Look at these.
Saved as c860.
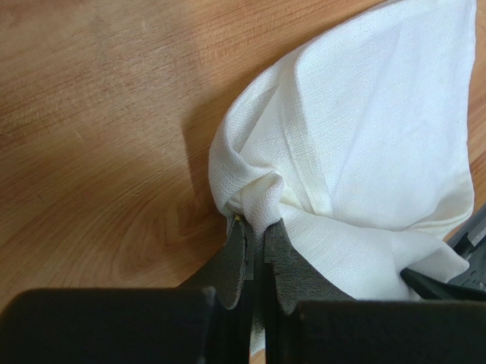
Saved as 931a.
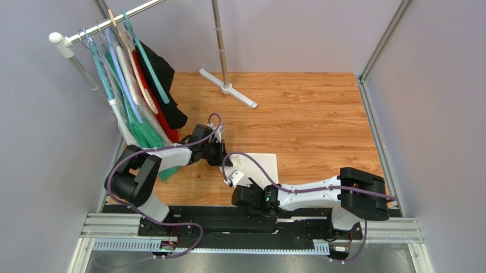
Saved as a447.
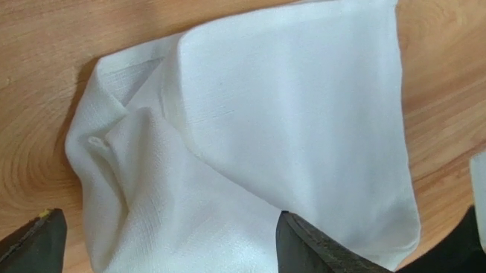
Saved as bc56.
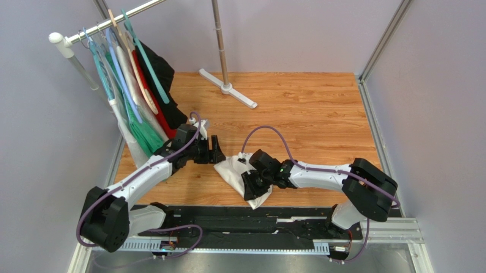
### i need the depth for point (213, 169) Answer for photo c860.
5.4 inches.

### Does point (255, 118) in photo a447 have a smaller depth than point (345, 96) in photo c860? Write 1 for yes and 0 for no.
0

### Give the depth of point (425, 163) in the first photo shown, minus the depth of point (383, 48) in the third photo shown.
-3.6 inches.

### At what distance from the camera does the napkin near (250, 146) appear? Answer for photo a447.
10.4 inches.

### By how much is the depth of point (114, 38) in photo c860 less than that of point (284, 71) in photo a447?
6.4 inches.

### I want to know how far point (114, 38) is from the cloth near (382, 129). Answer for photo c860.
5.6 inches.

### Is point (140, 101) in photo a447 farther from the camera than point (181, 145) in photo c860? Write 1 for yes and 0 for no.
1

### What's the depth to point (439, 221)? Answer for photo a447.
15.1 inches.

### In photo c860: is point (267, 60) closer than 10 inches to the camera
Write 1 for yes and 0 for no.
1

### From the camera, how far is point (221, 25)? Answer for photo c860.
4.9 inches.

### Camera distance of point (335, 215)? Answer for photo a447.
12.3 inches.

